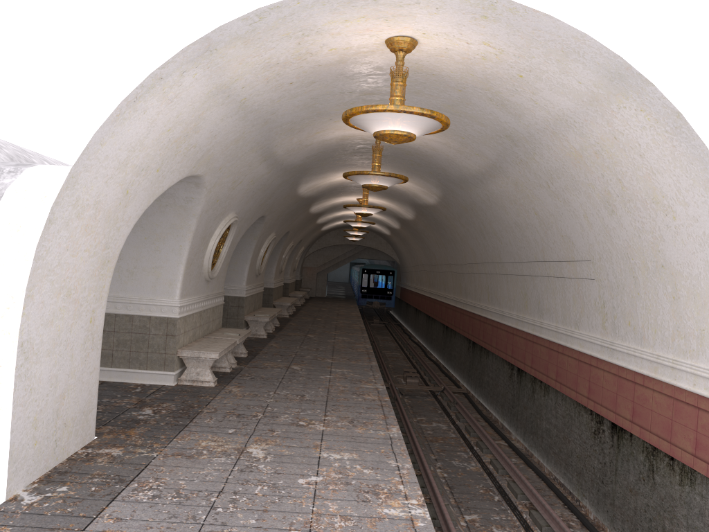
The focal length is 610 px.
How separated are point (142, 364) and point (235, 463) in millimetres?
3726

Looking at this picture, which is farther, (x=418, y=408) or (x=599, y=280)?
(x=418, y=408)

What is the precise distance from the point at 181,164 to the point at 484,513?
18.6ft

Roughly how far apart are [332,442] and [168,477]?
1906 mm

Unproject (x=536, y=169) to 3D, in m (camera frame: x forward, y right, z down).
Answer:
(7.74, 2.30, -1.22)

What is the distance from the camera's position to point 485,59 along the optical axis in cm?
575

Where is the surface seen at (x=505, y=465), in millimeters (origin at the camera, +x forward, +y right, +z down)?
(9206, 2258, 2985)

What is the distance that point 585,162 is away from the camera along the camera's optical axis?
6476 millimetres

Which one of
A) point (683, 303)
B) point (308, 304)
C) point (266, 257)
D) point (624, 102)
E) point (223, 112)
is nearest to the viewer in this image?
point (624, 102)

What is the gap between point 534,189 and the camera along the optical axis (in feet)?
27.4

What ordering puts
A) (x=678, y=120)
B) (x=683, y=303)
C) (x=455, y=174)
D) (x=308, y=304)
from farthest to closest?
1. (x=308, y=304)
2. (x=455, y=174)
3. (x=683, y=303)
4. (x=678, y=120)

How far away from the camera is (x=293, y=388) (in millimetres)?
9179

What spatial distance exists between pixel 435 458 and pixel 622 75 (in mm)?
7069

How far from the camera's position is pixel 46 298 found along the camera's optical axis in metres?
4.82

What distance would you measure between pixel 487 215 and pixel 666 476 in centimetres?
613

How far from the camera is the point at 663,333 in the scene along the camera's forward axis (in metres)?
6.13

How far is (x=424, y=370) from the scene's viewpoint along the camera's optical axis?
1808cm

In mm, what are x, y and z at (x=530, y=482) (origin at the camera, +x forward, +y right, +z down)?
(8826, 2533, 3110)

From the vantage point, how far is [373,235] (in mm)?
33444

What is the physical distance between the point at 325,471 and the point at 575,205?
170 inches

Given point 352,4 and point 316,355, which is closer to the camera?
point 352,4

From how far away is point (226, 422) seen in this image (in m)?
7.03

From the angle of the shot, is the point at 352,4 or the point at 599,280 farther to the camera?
the point at 599,280
